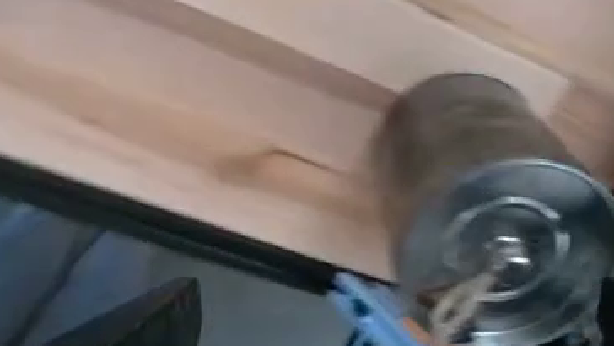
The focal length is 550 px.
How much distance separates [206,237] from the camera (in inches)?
10.99

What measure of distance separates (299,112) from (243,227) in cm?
6.7

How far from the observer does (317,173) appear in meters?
0.26

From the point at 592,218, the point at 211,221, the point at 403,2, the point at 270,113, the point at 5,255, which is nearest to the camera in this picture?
the point at 592,218

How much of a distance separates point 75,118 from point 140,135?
29 mm

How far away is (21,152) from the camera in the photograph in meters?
0.26

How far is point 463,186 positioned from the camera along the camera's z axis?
6.50 inches

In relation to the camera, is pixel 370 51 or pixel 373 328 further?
pixel 373 328

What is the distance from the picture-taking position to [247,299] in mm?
1378

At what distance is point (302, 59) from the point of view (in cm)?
23.7

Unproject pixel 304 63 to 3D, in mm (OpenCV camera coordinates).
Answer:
(0, -47, 238)

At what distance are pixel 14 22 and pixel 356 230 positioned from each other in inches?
6.81

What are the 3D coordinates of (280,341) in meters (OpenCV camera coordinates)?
(-0.066, 0.446, 1.433)

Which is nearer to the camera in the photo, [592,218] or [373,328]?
[592,218]

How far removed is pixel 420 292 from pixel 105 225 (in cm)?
16.9

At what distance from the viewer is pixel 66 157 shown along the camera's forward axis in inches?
10.34

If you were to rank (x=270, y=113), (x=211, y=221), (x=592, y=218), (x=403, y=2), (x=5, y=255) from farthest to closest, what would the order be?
(x=5, y=255) > (x=211, y=221) > (x=270, y=113) > (x=403, y=2) > (x=592, y=218)

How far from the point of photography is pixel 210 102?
0.812 feet

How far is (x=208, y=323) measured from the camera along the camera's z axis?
4.629 ft

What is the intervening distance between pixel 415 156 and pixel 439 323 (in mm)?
59

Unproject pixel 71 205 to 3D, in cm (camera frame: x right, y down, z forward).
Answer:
(-11.2, 1.6, 27.3)

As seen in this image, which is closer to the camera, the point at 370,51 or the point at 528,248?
the point at 528,248

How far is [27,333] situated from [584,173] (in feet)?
3.34
